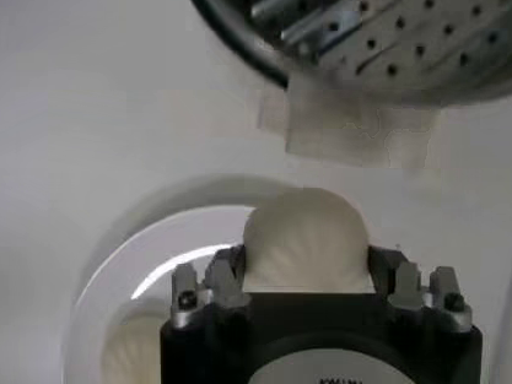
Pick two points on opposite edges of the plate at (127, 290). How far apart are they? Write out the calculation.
Actual size ≈ 21.0 cm
Opposite edges: (62, 363), (216, 206)
Apparent size = √((216 - 62)² + (363 - 206)²) = 220 px
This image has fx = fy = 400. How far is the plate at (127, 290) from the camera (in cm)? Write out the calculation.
Depth = focal length · actual size / apparent size = 400 · 21.0 / 220 = 38.2 cm
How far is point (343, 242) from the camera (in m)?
0.227
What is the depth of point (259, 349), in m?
0.138
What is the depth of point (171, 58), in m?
0.398
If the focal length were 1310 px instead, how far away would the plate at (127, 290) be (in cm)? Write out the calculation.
Depth = focal length · actual size / apparent size = 1310 · 21.0 / 220 = 125.0 cm
